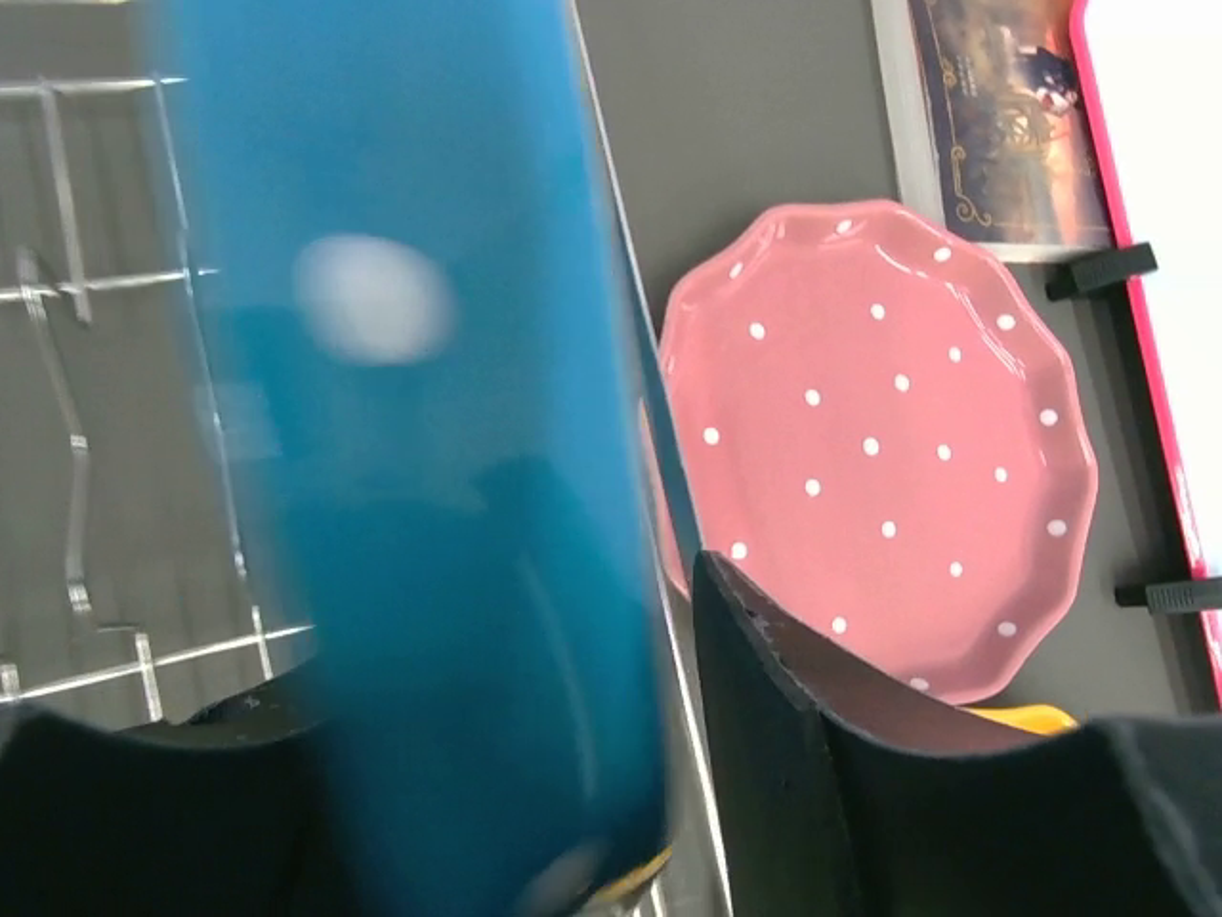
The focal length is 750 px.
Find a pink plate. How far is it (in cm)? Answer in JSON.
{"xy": [888, 457], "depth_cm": 29.5}
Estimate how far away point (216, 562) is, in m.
0.231
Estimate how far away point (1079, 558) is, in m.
0.297
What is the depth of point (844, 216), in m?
0.289
